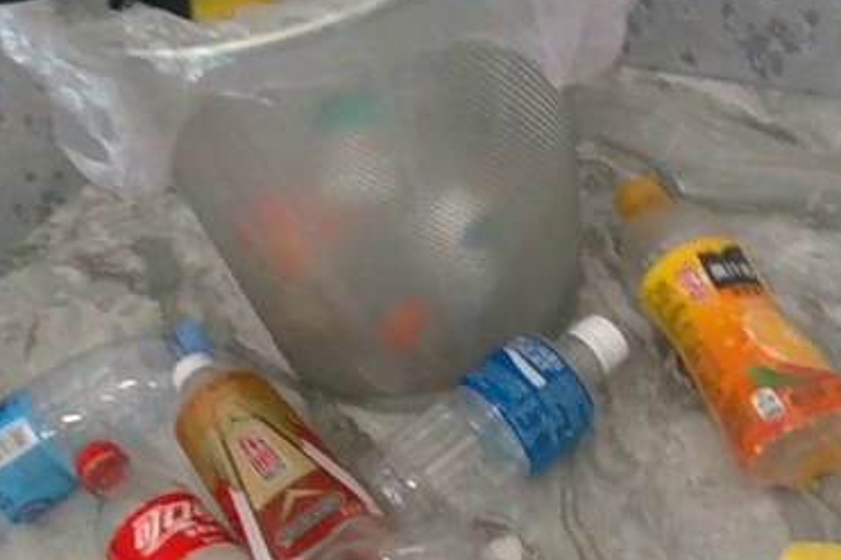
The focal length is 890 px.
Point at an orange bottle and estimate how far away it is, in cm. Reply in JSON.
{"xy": [799, 422], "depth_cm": 39.9}
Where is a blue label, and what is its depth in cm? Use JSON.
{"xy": [527, 382], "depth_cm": 45.1}
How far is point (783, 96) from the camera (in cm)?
63.7
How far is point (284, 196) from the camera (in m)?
0.414
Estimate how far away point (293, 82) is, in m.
0.353
